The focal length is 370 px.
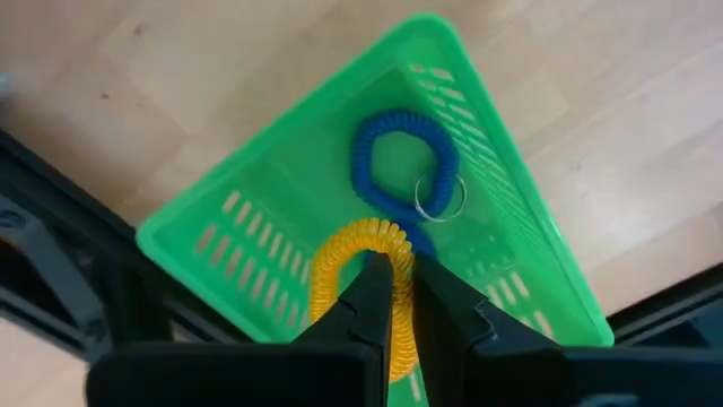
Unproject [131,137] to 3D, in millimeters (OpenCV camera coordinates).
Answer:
(-101, -30, 157)

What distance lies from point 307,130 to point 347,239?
2.66 inches

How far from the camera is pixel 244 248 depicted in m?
0.152

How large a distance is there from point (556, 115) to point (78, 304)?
21.8cm

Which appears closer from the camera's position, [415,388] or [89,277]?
[89,277]

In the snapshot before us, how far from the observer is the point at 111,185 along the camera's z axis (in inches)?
6.59

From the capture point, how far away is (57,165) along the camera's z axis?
161mm

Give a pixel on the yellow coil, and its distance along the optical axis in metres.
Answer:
[338, 254], 0.107 metres

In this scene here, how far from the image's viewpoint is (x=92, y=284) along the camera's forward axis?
0.490ft

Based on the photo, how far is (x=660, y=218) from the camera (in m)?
0.190

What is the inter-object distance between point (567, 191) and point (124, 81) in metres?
0.204

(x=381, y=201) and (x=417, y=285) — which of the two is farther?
(x=381, y=201)

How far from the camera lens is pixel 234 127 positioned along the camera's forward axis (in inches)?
6.16

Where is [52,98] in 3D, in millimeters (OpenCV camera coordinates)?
(-127, -44, 147)

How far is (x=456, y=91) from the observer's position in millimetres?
105

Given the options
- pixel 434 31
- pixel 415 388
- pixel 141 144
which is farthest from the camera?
pixel 415 388

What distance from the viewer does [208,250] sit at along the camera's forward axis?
13.5 centimetres

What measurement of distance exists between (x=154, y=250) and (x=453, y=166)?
117 mm

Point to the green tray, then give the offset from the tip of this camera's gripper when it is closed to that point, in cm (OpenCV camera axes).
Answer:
[236,226], offset (-6.4, -1.1, 4.4)
